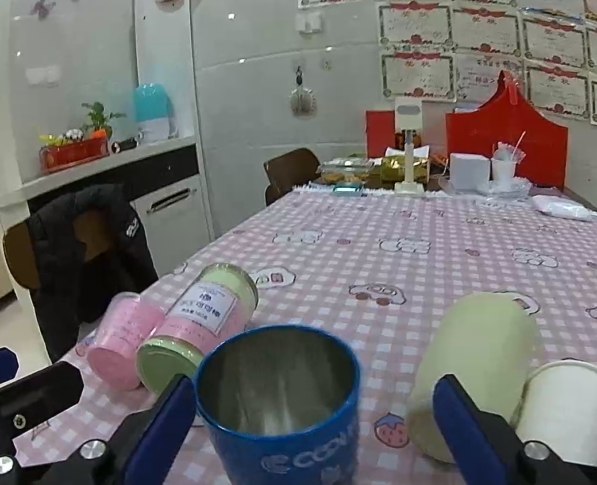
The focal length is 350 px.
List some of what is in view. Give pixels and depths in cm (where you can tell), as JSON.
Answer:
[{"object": "blue cup", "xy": [283, 427]}, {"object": "white paper cup", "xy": [567, 410], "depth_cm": 13.8}, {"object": "pink checked tablecloth", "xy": [430, 267], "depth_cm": 45.5}, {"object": "pale green cup", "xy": [475, 369], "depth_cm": 17.5}]

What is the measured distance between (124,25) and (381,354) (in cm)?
191.6

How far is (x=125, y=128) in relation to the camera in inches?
57.31

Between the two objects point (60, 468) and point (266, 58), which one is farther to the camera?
point (266, 58)

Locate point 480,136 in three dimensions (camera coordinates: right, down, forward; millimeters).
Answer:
(569, -355, 994)

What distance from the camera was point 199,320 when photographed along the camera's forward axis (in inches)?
10.29

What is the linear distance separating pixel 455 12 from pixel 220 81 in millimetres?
1023

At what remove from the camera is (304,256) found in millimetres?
518

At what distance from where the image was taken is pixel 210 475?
0.193 metres

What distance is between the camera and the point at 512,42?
98.1cm

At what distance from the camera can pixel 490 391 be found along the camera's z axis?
6.44 inches

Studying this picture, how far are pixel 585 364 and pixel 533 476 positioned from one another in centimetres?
15.8

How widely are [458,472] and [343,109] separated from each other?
52.58 inches

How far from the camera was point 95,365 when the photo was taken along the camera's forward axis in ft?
0.861

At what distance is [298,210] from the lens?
2.444ft

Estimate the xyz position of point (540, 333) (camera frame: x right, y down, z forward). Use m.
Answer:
(0.251, 0.086, 0.296)

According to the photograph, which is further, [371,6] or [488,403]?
[371,6]

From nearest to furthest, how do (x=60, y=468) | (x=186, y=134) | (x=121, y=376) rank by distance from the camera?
(x=60, y=468), (x=121, y=376), (x=186, y=134)
